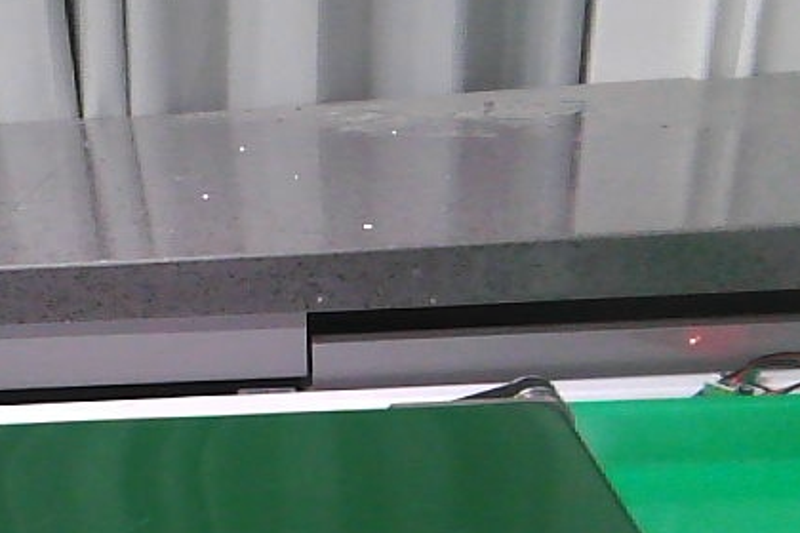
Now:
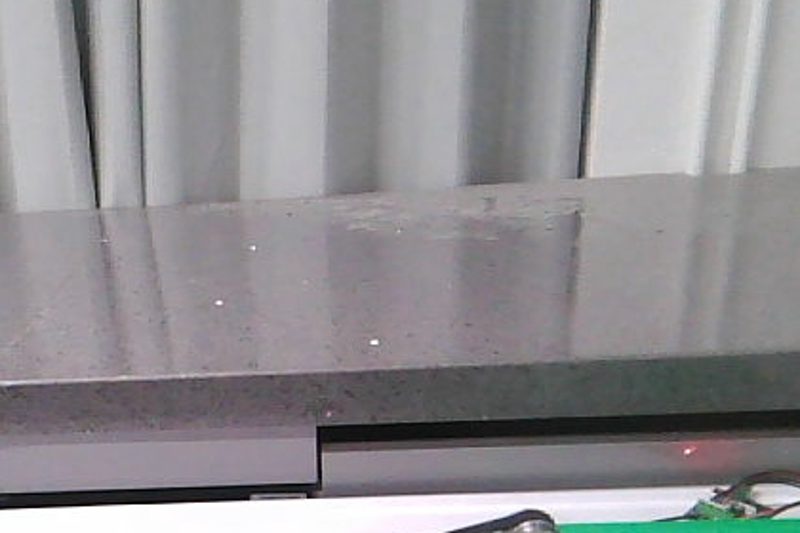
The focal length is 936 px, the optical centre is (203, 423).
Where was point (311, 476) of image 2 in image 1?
[301, 370]
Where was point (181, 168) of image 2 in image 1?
[168, 77]
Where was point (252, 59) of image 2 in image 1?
out of view
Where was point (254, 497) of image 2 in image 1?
[241, 392]
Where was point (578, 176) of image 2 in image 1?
[579, 82]
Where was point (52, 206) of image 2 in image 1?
[33, 117]
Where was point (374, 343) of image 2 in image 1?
[368, 227]
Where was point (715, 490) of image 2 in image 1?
[721, 374]
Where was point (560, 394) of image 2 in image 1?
[563, 275]
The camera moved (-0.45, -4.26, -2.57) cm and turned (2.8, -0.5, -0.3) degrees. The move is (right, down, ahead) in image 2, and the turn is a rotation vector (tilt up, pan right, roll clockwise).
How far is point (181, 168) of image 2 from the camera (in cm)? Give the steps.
Same point in image 1: (168, 77)
Lens distortion: small
Corrected for the turn = (168, 77) rotated by (-2.8, 0.5, 0.3) degrees = (178, 128)
Shift in y = 128 - 168 = -40 px
Pixels from centre = 128 - 423 = -295 px
Depth = (focal length × move down - pixels from centre × move ahead) / shift = (936 × (-4.26) - (-295) × (-2.57)) / (-40) = (-3987.36 - 758.15) / (-40) = -4745.51 / (-40) = 118.6 cm
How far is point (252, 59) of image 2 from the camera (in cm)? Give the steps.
Same point in image 1: out of view, so can't triangulate
Depth ≈ 116.5 cm
